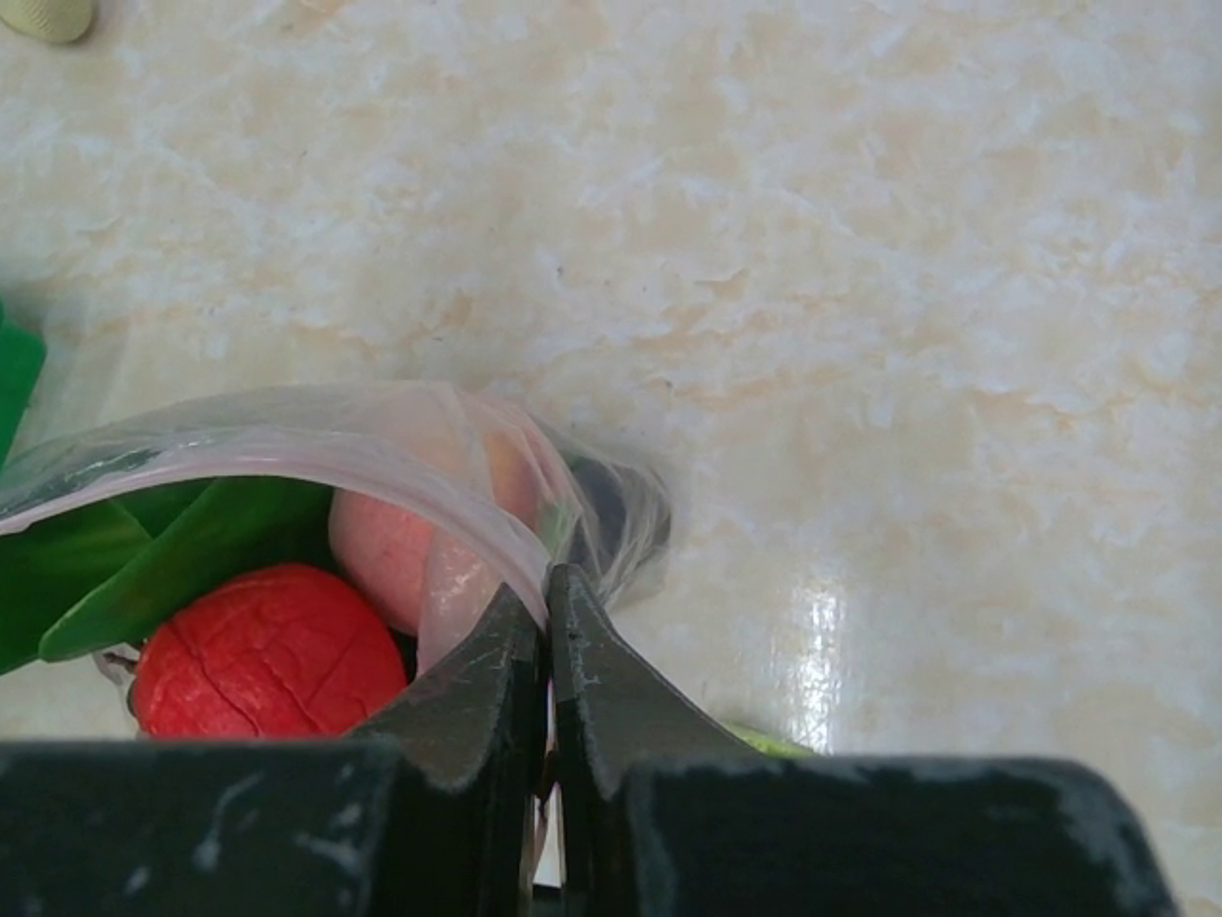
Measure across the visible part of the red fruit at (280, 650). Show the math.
True span: about 6.3 cm
Edges: (144, 650), (396, 650)
Span in the image = 396 - 144 = 252 px
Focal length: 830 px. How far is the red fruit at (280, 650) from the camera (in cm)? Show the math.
Depth = focal length * true span / span in the image = 830 * 6.3 / 252 = 20.8 cm
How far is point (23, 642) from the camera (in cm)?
22.1
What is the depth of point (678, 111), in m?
0.443
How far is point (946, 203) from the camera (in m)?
0.421
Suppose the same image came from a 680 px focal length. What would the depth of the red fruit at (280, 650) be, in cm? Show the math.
Depth = focal length * true span / span in the image = 680 * 6.3 / 252 = 17.0 cm
